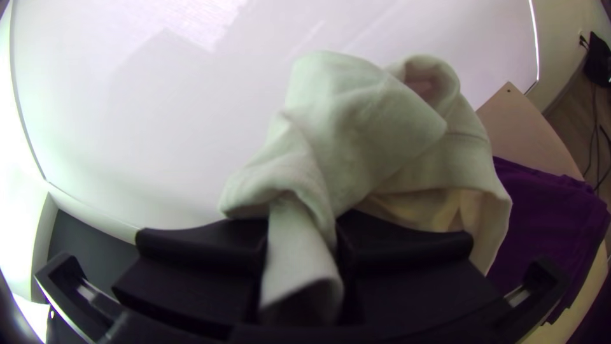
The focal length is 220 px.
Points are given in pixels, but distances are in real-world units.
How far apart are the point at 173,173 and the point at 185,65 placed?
15.26 inches

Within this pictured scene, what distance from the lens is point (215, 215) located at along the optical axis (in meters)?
0.818

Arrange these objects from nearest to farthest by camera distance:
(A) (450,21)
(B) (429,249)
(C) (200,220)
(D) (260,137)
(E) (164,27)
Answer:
1. (B) (429,249)
2. (E) (164,27)
3. (A) (450,21)
4. (D) (260,137)
5. (C) (200,220)

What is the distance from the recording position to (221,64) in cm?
38.0

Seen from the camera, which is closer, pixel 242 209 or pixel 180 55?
pixel 242 209

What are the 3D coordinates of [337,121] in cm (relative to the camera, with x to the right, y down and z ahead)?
(1.2, -0.9, 8.5)

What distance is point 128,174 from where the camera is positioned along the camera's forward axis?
58.6 cm

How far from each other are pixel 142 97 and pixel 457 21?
0.730 m

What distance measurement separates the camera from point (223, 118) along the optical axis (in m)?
0.476

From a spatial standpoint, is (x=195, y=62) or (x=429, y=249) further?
(x=195, y=62)

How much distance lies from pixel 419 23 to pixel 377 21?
0.095m

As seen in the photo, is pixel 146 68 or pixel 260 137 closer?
pixel 146 68

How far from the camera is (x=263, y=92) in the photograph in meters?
0.440

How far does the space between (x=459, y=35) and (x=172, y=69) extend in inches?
24.59

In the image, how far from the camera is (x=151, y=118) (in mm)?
441

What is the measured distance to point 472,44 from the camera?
36.8 centimetres

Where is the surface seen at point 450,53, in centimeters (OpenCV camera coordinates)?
(33.3, -21.4, 39.1)

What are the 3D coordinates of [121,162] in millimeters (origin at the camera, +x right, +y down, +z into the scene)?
(-618, 54, 536)

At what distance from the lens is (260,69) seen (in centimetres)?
40.0

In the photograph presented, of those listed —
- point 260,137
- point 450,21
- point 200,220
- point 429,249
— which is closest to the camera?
point 429,249

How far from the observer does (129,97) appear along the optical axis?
15.11 inches

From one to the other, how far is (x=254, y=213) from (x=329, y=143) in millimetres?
38

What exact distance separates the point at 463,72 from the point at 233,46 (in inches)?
21.20
